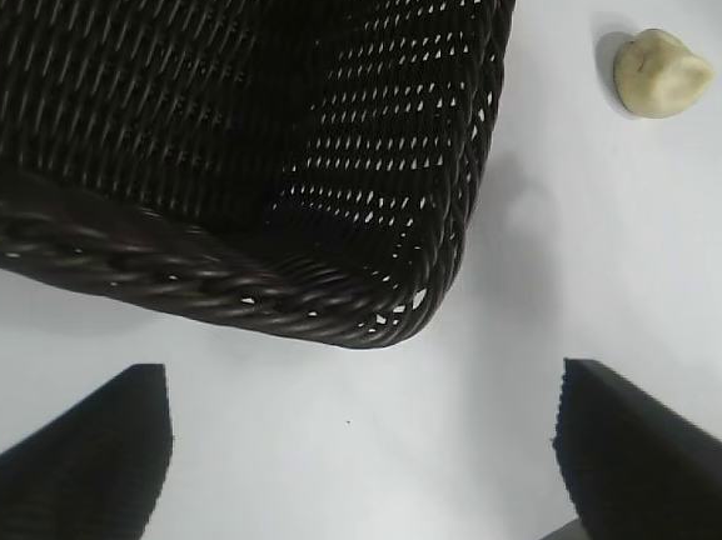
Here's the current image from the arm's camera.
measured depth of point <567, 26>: 428 mm
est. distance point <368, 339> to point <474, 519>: 206 mm
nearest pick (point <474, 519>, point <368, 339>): point <368, 339>
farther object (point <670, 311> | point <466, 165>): point <670, 311>
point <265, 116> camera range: 301 mm
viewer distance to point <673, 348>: 475 mm
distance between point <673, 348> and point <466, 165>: 324 mm
